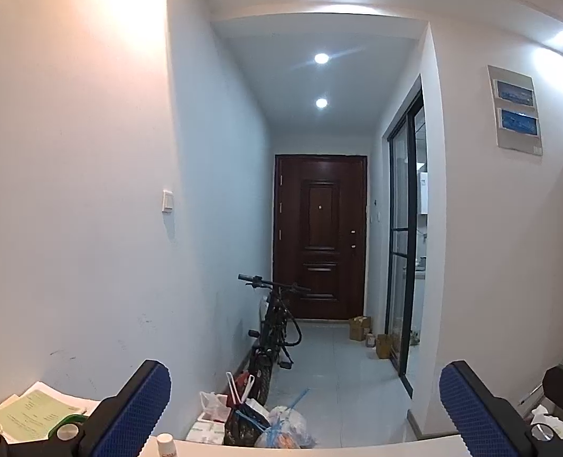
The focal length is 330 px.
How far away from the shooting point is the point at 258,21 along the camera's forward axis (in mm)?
1659

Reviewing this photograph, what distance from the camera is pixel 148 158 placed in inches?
45.81

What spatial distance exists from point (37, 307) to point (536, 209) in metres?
2.106

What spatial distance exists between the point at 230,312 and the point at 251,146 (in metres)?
1.479

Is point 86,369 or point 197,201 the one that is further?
point 197,201

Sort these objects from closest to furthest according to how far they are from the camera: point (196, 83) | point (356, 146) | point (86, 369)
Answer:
point (86, 369), point (196, 83), point (356, 146)

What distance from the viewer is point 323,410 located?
6.162 feet

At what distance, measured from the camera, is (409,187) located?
95.14 inches

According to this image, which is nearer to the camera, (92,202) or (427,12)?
(92,202)

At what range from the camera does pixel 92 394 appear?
75.2 centimetres

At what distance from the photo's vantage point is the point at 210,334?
186.2 centimetres

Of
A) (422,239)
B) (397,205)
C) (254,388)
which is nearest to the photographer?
(254,388)

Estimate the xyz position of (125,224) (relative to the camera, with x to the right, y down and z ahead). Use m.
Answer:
(-0.535, -0.028, 1.030)

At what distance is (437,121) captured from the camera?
1526 mm

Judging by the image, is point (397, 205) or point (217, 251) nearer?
point (217, 251)

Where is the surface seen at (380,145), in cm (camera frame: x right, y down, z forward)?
(106.7, -93.5, 338.1)

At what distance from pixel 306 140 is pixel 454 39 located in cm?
284.2

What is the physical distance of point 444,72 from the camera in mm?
1435

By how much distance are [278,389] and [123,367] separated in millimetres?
1528

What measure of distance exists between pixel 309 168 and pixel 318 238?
933 millimetres

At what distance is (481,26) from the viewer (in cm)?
140.3

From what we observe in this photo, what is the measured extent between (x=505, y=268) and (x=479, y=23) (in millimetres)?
1477

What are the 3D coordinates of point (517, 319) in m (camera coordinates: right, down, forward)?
(1.250, 0.446, 1.338)
